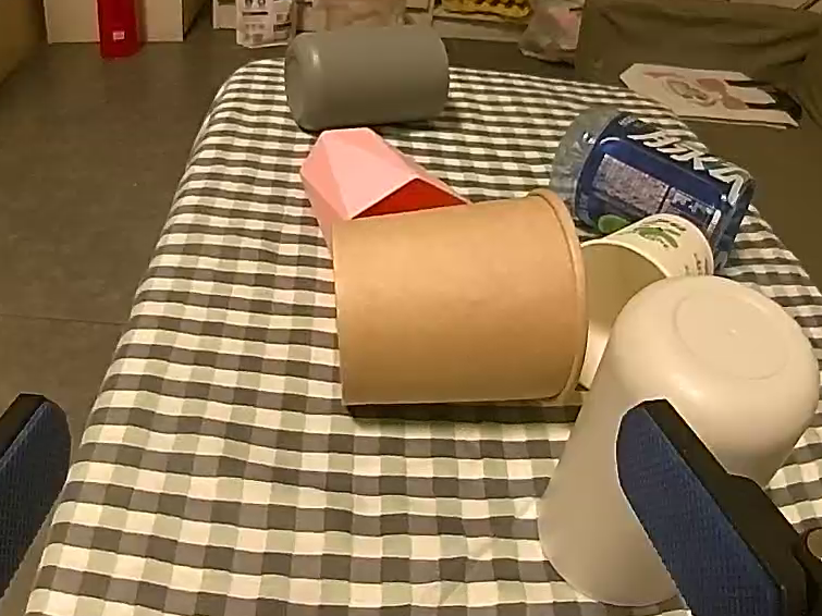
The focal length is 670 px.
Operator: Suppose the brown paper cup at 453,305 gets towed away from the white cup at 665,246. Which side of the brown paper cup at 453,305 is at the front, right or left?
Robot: left
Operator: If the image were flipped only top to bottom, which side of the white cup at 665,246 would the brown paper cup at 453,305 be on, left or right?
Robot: left
